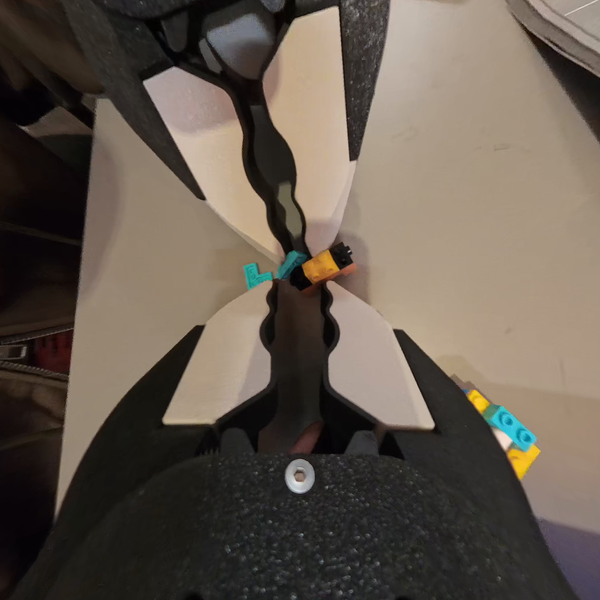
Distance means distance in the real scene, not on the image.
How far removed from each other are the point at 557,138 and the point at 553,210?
4.0cm

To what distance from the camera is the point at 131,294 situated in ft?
0.567

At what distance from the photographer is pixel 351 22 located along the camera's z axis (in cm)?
7.2

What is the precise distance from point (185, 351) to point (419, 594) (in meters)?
0.076

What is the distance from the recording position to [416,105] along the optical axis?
0.492 feet

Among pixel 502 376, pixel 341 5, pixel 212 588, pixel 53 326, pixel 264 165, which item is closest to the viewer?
pixel 212 588

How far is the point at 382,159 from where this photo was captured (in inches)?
5.92

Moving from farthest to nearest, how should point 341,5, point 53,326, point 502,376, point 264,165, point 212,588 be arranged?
point 53,326 → point 264,165 → point 502,376 → point 341,5 → point 212,588

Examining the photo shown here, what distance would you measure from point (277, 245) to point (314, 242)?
18 millimetres

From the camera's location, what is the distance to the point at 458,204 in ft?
0.457

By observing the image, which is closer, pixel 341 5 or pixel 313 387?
pixel 341 5

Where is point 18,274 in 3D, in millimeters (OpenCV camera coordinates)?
(-202, -18, 181)

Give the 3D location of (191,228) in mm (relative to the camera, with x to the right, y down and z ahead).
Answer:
(-73, -48, 170)

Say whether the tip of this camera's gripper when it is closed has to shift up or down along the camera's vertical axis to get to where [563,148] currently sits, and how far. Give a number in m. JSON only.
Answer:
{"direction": "up", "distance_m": 0.071}

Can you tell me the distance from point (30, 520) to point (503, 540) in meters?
0.286

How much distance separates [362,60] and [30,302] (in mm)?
253

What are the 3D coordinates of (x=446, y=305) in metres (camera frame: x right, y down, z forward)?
(0.078, 0.003, 0.135)

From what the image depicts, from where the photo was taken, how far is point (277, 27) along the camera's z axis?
0.276 feet

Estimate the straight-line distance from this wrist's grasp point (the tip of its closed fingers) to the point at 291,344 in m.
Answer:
0.035

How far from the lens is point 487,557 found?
41mm

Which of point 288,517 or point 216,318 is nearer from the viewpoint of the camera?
point 288,517

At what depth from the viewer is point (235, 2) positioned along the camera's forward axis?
78 mm

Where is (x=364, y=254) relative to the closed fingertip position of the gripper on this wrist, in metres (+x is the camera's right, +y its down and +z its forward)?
(0.038, -0.018, 0.002)

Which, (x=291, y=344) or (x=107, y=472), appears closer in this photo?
(x=107, y=472)

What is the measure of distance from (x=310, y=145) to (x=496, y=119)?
0.406 ft

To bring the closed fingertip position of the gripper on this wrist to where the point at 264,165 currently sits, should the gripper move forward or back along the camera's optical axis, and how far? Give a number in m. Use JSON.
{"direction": "forward", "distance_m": 0.020}

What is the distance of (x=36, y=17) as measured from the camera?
150 mm
